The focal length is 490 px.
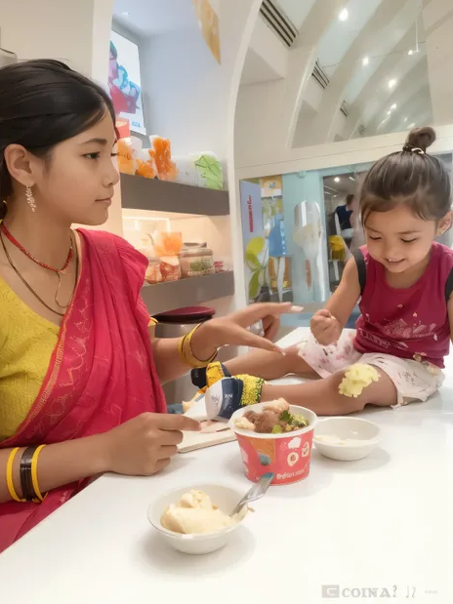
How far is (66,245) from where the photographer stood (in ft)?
3.42

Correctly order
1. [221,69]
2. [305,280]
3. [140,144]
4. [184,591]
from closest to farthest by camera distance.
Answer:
[184,591], [140,144], [221,69], [305,280]

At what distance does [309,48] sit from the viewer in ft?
12.6

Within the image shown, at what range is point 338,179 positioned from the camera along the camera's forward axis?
12.0 feet

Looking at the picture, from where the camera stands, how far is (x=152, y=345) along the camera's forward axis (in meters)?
1.23

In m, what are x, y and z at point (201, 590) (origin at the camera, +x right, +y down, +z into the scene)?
(-0.03, 0.30, 0.50)

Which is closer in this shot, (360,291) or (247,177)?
(360,291)

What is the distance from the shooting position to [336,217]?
379 cm

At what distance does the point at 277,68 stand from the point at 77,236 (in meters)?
3.19

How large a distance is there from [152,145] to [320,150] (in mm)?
1612

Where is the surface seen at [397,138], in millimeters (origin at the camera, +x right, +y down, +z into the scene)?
(1162, -1112, 3302)

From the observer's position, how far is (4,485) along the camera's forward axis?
2.55 feet

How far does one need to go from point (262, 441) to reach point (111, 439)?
261 millimetres

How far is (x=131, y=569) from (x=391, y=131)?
4007mm

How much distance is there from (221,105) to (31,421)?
2495 mm

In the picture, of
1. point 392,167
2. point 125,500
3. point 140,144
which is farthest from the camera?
point 140,144

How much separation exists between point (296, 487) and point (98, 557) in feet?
0.97

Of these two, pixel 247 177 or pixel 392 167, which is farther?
pixel 247 177

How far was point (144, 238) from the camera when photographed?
95.1 inches

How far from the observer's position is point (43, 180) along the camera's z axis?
921 mm

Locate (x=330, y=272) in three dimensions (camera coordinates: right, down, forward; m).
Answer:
(0.82, -0.23, 3.85)

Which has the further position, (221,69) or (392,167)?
(221,69)

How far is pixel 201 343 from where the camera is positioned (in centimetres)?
111
